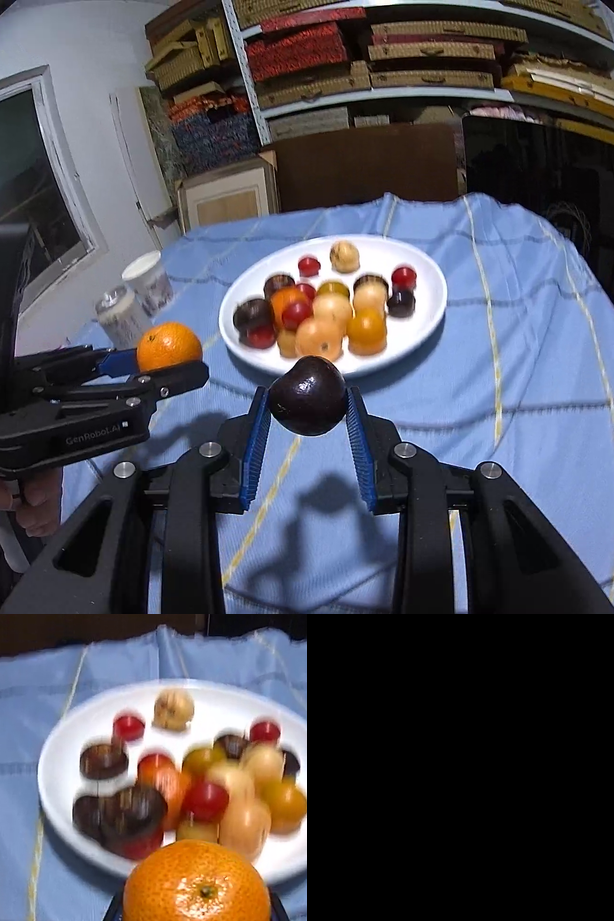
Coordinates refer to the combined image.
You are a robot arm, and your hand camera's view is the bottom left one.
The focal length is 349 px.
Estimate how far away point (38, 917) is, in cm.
20.4
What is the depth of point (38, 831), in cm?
25.1
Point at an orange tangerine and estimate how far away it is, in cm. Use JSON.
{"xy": [196, 911], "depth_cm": 8.9}
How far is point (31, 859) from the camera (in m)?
0.233
